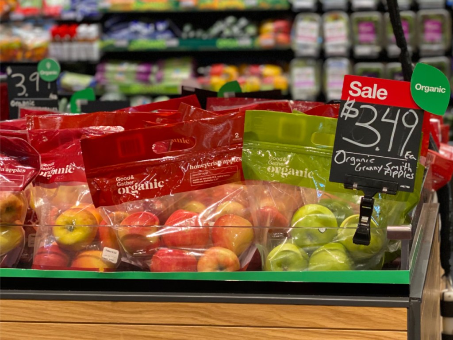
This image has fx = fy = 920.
Check the length of the red apple seen at (x=173, y=260).
0.07 m
Across, is the green apple seen at (x=313, y=227) bigger than 0.2 m? Reply YES or NO.
NO
Give an estimate of the distance between the black sign clip seen at (x=368, y=202) and the yellow apple seen at (x=75, y=229).
0.48 m
Tell me how wide the green plastic apple bag seen at (x=313, y=197) is.
0.30 m
width check, the green leaf shaped organic tag seen at (x=430, y=89) vs 0.03 m: is it wider
Reply YES or NO.
YES
The yellow apple seen at (x=75, y=229) — how wide is it in reality?
0.08 m
